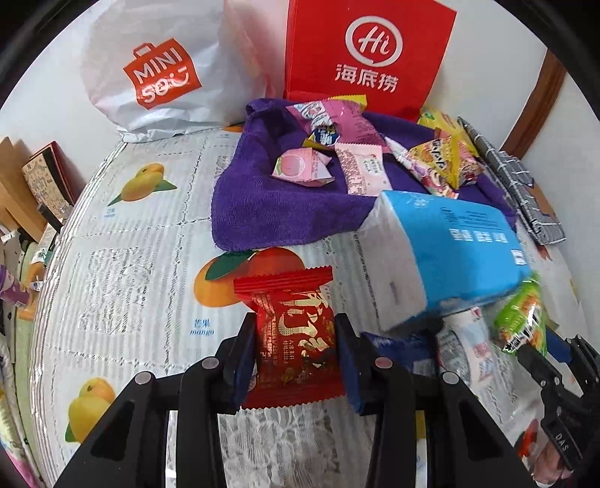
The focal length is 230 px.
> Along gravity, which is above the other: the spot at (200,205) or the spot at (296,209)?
The spot at (296,209).
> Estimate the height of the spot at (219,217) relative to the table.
2.2 centimeters.
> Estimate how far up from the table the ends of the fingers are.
1.9 centimeters.
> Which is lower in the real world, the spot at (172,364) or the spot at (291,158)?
The spot at (172,364).
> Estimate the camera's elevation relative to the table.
14.8 centimeters.
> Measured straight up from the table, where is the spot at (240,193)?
3.5 centimeters.
